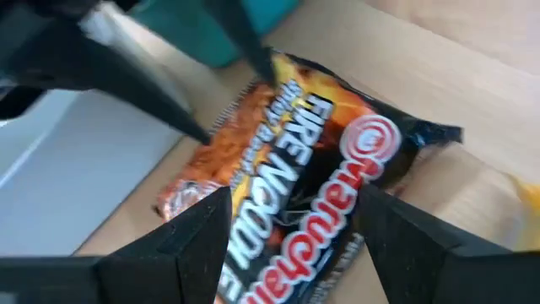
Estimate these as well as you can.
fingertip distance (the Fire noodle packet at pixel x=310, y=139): 30 mm
